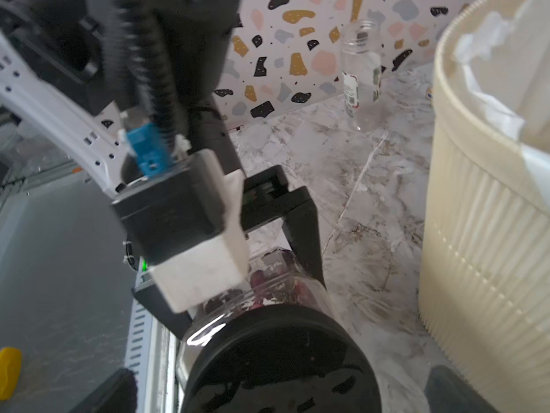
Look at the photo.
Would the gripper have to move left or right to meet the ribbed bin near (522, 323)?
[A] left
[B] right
B
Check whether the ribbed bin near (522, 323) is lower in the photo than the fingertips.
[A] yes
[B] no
B
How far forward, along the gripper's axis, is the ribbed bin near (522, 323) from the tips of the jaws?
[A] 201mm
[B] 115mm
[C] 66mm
C
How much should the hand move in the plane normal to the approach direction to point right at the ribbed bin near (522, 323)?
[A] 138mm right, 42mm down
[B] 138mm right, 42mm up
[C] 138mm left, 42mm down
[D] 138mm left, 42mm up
A
